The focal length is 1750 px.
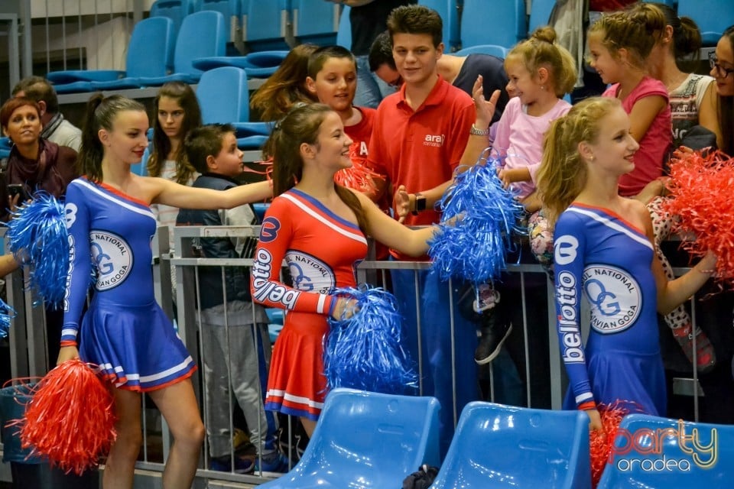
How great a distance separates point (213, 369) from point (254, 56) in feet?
17.2

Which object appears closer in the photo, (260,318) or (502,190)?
(502,190)

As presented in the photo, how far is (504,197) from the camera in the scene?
5384mm

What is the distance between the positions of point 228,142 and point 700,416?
267cm

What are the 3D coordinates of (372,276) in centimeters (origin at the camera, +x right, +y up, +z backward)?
(2, -11, -603)

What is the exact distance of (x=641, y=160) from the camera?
5436 mm

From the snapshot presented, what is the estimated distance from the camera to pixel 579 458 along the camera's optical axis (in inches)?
174

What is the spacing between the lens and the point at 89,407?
5711mm

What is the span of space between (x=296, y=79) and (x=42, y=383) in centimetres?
187

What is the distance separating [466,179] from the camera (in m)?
5.46

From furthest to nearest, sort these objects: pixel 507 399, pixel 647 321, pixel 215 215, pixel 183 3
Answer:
pixel 183 3
pixel 215 215
pixel 507 399
pixel 647 321

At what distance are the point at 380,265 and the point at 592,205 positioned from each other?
1.16 meters

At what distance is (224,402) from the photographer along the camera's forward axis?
669 centimetres

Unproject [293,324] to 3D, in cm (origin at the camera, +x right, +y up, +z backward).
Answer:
(-24, -26, -565)

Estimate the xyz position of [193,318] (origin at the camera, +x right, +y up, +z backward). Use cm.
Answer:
(-66, -28, -666)

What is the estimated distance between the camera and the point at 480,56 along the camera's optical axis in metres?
6.81

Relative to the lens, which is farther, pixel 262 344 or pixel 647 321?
pixel 262 344

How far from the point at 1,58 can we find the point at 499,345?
10.0 meters

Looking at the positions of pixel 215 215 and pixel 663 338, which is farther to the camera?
pixel 215 215

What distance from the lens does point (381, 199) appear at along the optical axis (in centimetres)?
664

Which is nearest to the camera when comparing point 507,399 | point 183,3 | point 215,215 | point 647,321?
point 647,321

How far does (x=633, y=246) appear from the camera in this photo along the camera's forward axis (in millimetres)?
4828

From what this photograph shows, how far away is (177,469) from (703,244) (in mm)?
2055
